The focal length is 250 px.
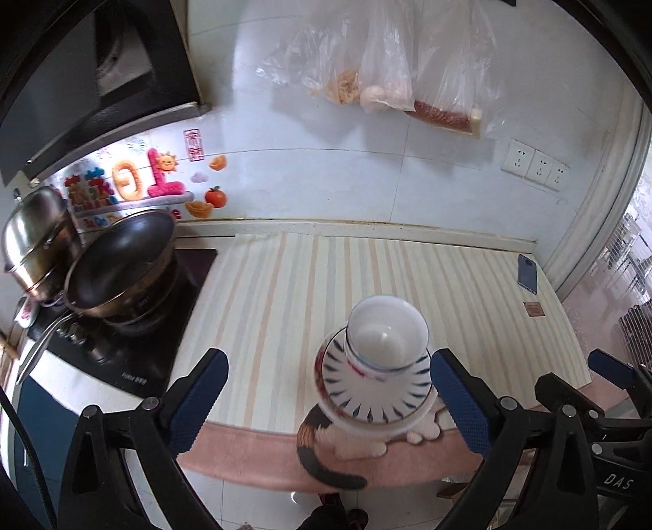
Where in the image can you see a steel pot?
[37, 241]

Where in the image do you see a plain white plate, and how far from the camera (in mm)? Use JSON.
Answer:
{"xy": [367, 427], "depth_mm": 305}

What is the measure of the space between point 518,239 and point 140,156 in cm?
112.1

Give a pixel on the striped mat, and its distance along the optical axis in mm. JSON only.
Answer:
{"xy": [285, 293], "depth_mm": 514}

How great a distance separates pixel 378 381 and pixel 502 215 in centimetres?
58.0

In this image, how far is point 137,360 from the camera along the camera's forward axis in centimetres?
37.7

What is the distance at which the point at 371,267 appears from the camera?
57.3cm

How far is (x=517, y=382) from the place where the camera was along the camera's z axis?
0.37 metres

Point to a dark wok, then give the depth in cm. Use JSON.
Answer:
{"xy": [122, 269], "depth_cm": 45.0}

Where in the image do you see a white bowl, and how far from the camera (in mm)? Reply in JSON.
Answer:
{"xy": [385, 332], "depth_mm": 378}

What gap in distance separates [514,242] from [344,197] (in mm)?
561

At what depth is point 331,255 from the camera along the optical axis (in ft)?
1.95

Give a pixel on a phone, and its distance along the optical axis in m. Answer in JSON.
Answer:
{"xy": [528, 272], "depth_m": 0.581}

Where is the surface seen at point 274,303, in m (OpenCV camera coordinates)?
(-0.107, 0.053, 0.497)

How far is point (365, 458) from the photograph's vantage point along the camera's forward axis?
304 millimetres

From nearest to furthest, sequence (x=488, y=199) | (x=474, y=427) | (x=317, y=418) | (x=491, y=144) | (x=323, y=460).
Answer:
1. (x=474, y=427)
2. (x=323, y=460)
3. (x=317, y=418)
4. (x=491, y=144)
5. (x=488, y=199)

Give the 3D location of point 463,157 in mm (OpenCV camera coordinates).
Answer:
(313, -277, 466)

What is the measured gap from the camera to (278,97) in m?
0.39

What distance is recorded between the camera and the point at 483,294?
20.83 inches

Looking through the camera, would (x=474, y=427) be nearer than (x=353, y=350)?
Yes

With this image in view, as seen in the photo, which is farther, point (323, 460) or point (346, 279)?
point (346, 279)

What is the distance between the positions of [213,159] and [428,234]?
0.57 meters

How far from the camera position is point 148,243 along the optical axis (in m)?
0.47
